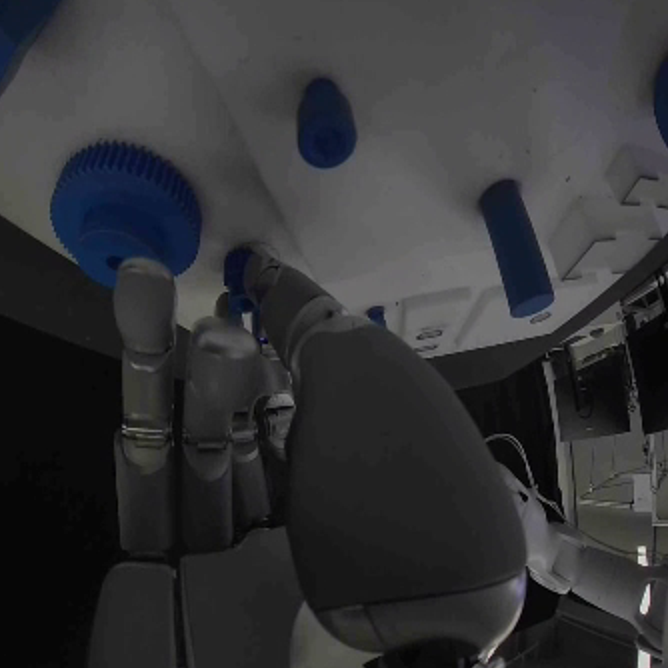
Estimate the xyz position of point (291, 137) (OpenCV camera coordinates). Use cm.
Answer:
(-1.1, -4.3, 6.6)

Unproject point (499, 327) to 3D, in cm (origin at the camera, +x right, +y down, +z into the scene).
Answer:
(16.9, -0.9, 24.7)

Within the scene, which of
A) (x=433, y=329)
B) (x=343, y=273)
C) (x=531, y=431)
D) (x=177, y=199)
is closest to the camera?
(x=177, y=199)

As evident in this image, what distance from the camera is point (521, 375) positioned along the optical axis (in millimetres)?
1347

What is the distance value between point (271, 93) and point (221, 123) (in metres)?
0.03

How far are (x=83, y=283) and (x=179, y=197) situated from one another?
10.7 centimetres

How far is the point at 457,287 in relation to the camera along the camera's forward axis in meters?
0.18

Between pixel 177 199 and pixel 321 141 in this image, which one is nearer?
pixel 321 141

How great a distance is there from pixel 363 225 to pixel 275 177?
38 mm

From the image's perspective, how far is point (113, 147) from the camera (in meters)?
0.06

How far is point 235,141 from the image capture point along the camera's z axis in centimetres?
7.6

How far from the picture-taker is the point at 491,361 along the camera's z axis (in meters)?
0.42

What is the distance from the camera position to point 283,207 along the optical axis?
0.09 metres

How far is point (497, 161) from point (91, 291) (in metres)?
0.21

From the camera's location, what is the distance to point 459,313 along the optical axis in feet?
0.66

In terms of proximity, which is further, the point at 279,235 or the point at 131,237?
the point at 279,235

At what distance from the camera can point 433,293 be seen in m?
0.19

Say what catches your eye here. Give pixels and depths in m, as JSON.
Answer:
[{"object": "blue gear", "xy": [111, 213], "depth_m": 0.067}]
